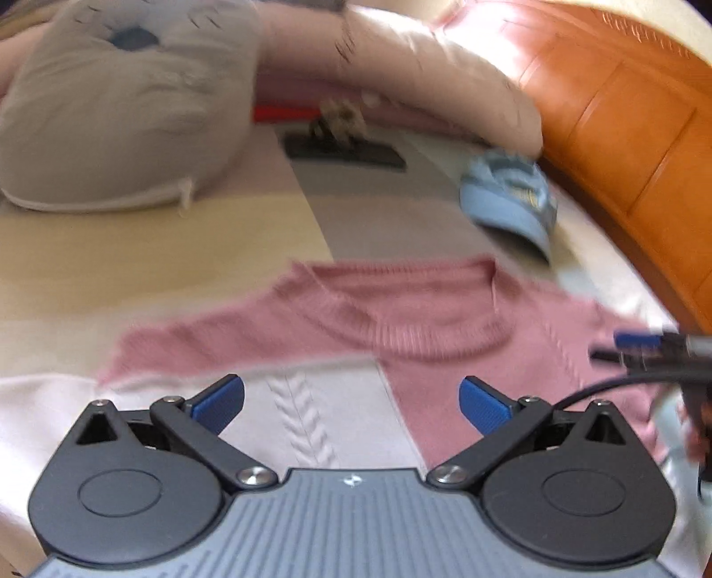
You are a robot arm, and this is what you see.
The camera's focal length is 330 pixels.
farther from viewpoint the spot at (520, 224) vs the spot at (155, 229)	The spot at (520, 224)
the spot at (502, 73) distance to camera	60.4 cm
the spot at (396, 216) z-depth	33.6 cm
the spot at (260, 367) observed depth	18.0 cm
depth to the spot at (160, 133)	21.6 cm
